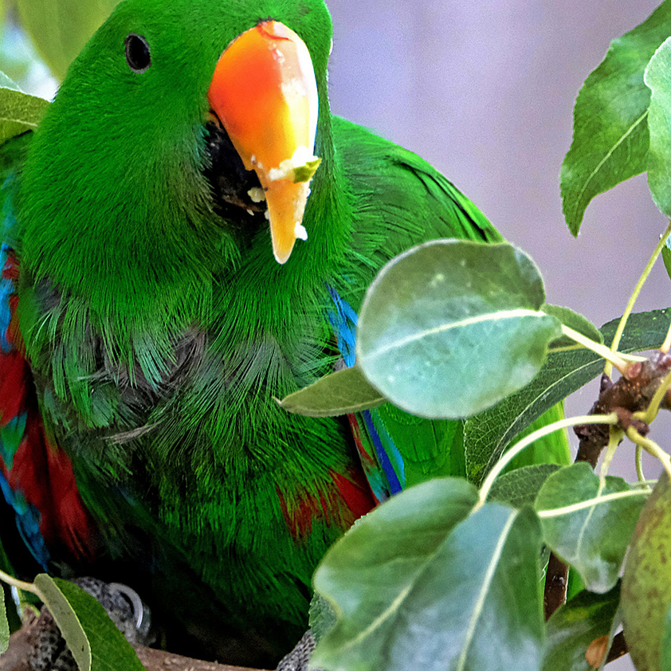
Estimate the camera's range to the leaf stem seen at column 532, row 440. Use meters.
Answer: 0.256 meters
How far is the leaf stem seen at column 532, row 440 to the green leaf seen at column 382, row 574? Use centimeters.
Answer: 4.0 centimeters
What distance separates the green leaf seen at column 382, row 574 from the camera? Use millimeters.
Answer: 236 millimeters
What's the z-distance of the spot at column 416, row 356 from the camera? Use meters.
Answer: 0.234 meters
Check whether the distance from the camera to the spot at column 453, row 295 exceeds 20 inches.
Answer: no
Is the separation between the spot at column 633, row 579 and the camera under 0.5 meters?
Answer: yes
